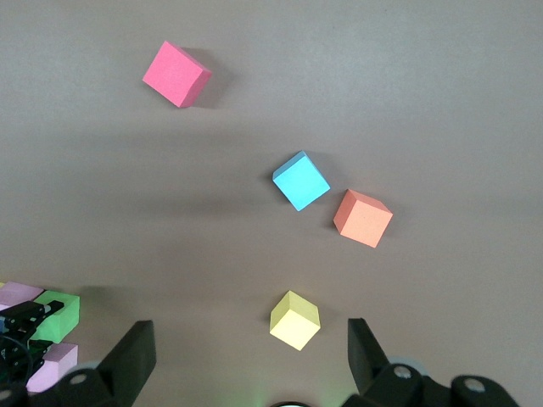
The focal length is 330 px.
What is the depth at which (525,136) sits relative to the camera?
49.7 centimetres

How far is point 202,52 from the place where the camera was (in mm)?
475

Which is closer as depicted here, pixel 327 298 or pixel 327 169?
pixel 327 169

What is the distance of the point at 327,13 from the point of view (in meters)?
0.455

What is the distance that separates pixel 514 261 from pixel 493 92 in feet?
0.952

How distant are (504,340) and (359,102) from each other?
1.718 feet

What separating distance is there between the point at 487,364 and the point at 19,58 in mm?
961

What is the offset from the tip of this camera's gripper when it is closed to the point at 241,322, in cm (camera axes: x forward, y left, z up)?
(45.0, 4.9, -16.1)

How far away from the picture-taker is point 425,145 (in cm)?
50.5

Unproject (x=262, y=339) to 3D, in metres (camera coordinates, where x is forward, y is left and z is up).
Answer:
(0.625, 0.021, -0.257)

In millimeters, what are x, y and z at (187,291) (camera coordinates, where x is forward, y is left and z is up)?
(596, 157, -157)

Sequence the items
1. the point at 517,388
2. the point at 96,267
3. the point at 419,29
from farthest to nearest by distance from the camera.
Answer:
the point at 517,388 > the point at 96,267 > the point at 419,29

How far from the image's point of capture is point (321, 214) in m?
0.544

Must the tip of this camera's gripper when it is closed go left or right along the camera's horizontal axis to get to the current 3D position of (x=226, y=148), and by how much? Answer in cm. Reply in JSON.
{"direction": "left", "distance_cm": 6.2}

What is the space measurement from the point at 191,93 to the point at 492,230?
527mm

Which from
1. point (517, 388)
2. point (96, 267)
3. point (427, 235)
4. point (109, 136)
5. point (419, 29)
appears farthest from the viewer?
point (517, 388)

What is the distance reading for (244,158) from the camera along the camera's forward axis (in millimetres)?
520

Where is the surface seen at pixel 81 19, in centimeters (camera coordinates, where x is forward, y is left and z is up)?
(46.6, 27.6, 26.6)

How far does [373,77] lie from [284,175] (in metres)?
0.195

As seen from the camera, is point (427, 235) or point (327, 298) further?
point (327, 298)

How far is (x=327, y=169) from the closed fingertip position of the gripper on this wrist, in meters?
0.388

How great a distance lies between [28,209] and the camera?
0.558 metres

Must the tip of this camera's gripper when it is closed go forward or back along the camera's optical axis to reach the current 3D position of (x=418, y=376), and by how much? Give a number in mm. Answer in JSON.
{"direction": "back", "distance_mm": 62}

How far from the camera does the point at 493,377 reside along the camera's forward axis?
0.637m

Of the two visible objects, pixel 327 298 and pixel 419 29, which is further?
pixel 327 298

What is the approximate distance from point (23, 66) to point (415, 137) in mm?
602

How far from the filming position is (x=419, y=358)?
0.628 m
